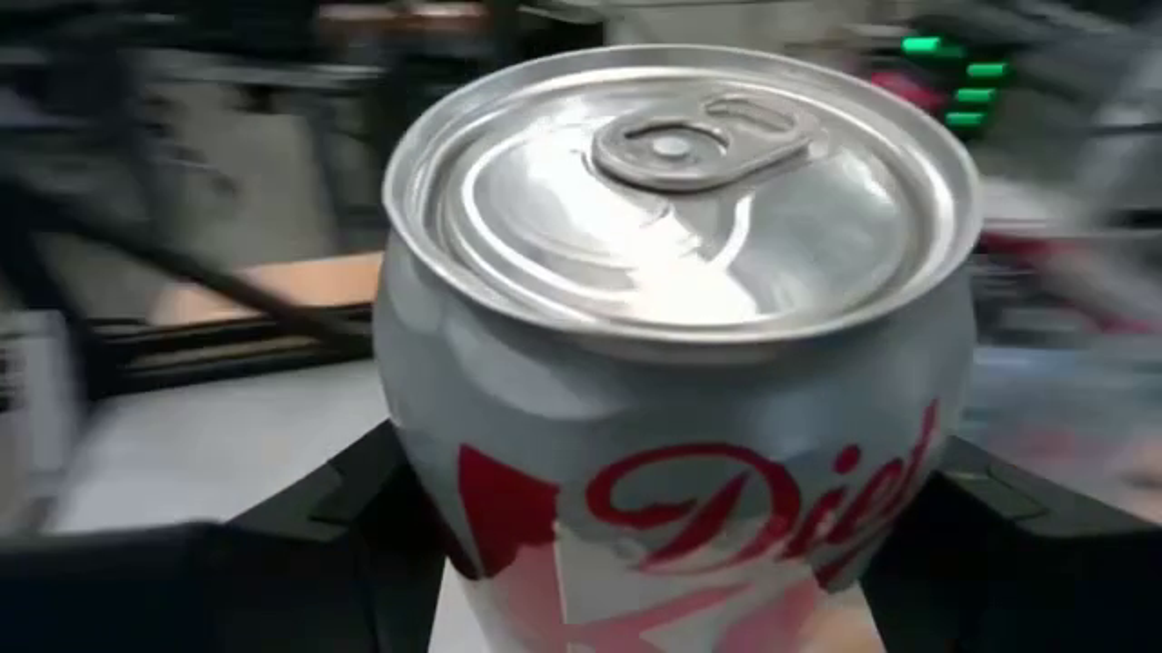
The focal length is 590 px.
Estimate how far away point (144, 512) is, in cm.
47.2
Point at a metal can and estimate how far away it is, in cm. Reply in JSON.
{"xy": [676, 334], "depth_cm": 5.7}
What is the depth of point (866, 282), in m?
0.064
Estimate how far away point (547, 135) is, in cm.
8.0
